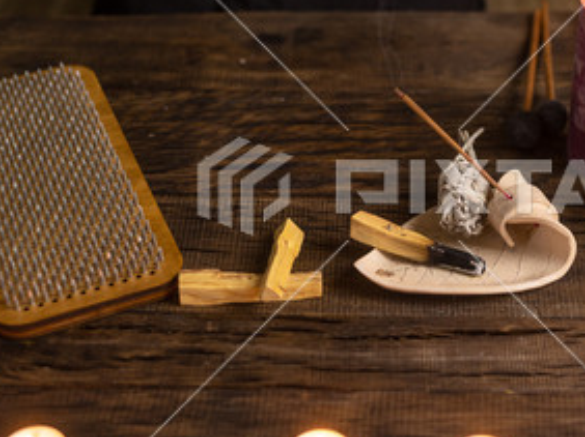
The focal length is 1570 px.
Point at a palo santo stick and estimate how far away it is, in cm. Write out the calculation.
Pixel: (241, 286)
Edge pixels: (179, 288), (322, 286)
Apparent span = sqrt((322 - 179)^2 + (288 - 286)^2) = 143 px
True span: about 9.1 cm
Depth = focal length * true span / apparent span = 1570 * 9.1 / 143 = 99.9 cm
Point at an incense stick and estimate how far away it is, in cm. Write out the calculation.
Pixel: (449, 139)
Edge pixels: (397, 90), (511, 197)
Apparent span = sqrt((511 - 397)^2 + (197 - 90)^2) = 156 px
True span: about 10.4 cm
Depth = focal length * true span / apparent span = 1570 * 10.4 / 156 = 104.7 cm
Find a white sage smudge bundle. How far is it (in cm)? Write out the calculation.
Pixel: (463, 193)
Edge pixels: (461, 235), (465, 131)
Apparent span = sqrt((465 - 461)^2 + (235 - 131)^2) = 104 px
True span: about 6.8 cm
Depth = focal length * true span / apparent span = 1570 * 6.8 / 104 = 102.7 cm
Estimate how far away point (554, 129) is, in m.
1.132
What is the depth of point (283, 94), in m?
1.184
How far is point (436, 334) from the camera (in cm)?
98.0
